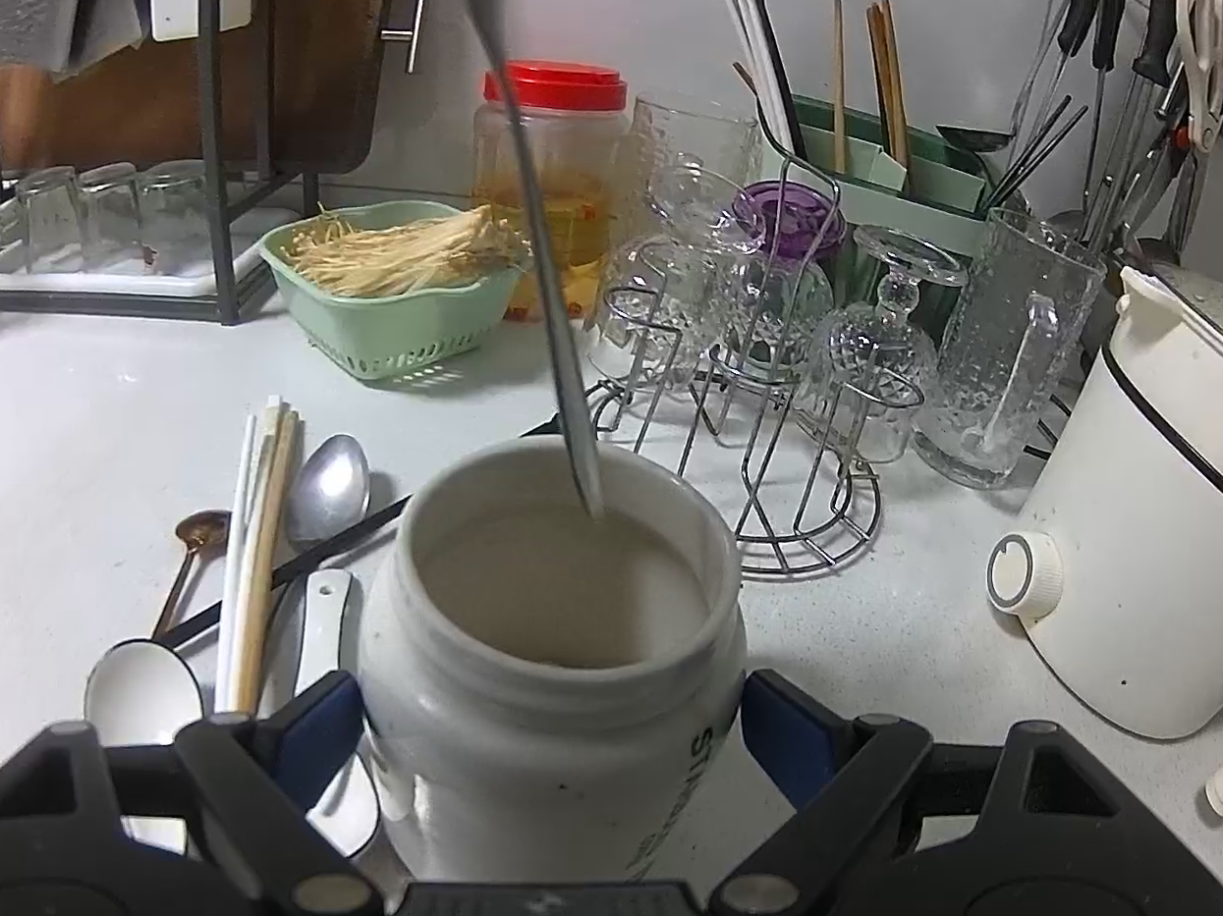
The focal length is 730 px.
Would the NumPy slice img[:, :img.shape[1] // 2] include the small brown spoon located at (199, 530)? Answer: yes
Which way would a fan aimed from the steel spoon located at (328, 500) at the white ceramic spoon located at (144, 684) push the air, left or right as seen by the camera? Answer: left
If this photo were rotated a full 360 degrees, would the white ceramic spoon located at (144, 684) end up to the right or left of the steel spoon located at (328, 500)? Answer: left
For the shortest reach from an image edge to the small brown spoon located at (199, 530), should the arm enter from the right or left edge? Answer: left
